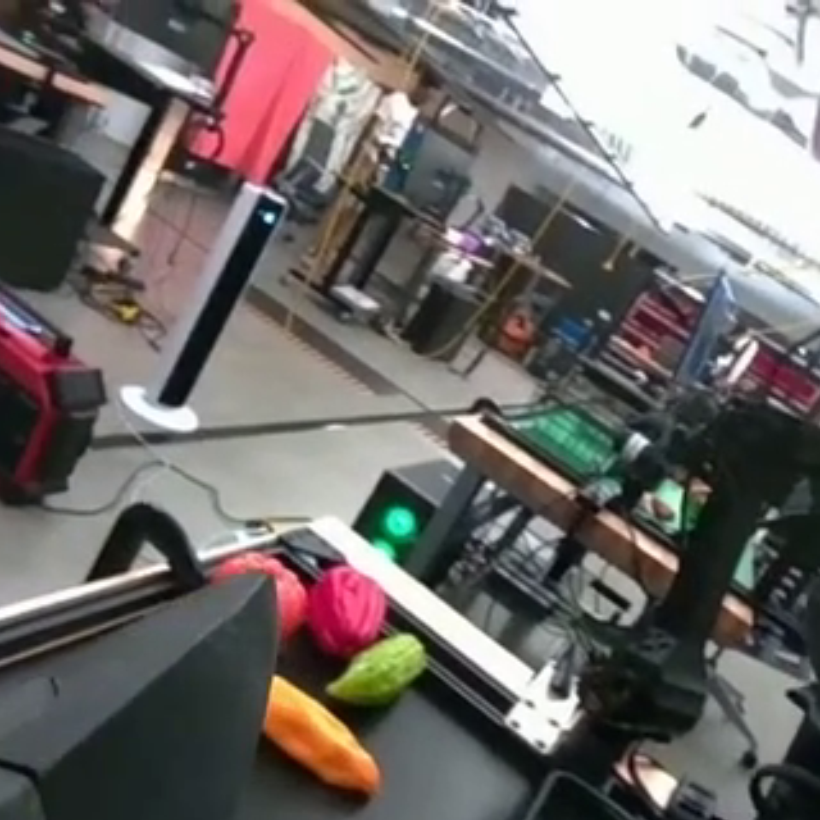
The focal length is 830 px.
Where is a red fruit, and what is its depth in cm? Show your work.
Location: (349, 598)
Opposite edges: (315, 641), (373, 583)
Apparent span = sqrt((373 - 315)^2 + (641 - 583)^2) = 82 px
Physical span: about 7.4 cm
Depth = focal length * physical span / apparent span = 830 * 7.4 / 82 = 74.9 cm
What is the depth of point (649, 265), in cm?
528.3
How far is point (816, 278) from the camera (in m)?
5.03
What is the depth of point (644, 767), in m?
0.83
